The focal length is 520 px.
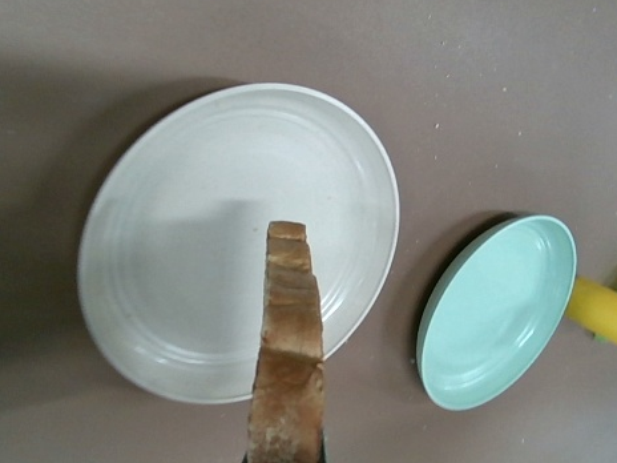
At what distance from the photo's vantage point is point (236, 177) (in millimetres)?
298

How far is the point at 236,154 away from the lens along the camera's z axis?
11.48 inches

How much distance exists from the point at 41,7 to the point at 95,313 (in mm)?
146

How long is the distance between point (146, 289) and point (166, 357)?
4.8 centimetres

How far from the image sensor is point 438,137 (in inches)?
14.88

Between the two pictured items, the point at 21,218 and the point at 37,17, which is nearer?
the point at 37,17

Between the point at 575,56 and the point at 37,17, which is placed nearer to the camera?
the point at 37,17

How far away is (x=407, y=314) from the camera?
1.429 feet

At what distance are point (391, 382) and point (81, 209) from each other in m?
0.31

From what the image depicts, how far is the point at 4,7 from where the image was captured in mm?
221

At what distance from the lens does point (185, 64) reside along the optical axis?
0.27 metres

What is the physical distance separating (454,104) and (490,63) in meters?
0.04

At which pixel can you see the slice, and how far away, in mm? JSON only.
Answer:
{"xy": [289, 359], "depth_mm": 131}

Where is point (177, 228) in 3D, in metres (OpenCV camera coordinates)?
(-0.073, -0.002, 0.290)

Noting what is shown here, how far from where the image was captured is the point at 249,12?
0.903ft

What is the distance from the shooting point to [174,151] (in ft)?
0.88

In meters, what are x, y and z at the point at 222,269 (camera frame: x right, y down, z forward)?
(-0.052, 0.023, 0.315)

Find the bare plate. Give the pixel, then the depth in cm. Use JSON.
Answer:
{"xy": [198, 240], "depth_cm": 30.0}

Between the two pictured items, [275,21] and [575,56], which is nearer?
[275,21]
